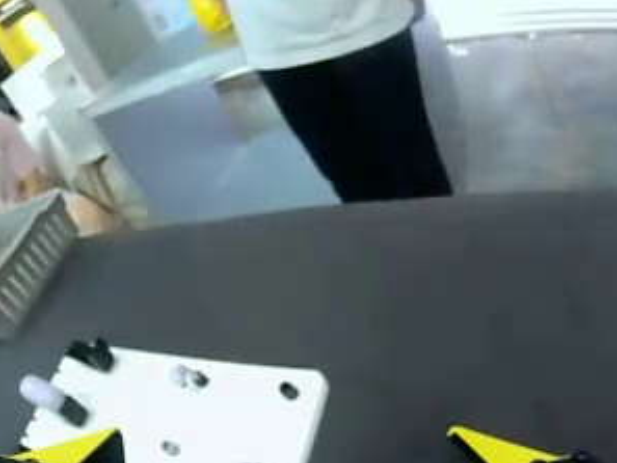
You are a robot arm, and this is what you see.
Can you tell how far the surface at (100,21) is from the camera?
Answer:
2.23 metres.
Can you tell how far the surface at (239,106) is from the camera?
Answer:
2.70 metres.
Can you tell how far the surface at (206,104) is from the camera?
Answer:
2.07 metres.
Can you tell how far the surface at (414,135) is from the camera?
Answer:
0.91 metres.
Can you tell how far the surface at (582,150) is from the camera?
Answer:
1.38 metres.
Can you tell how far the surface at (23,67) is from the camera?
Answer:
2.92 metres.
I'd like the distance from the camera to the surface at (23,77).
Answer:
2.79 metres.
how far the surface at (23,67) from the surface at (23,77)
Answer:
0.23 metres.
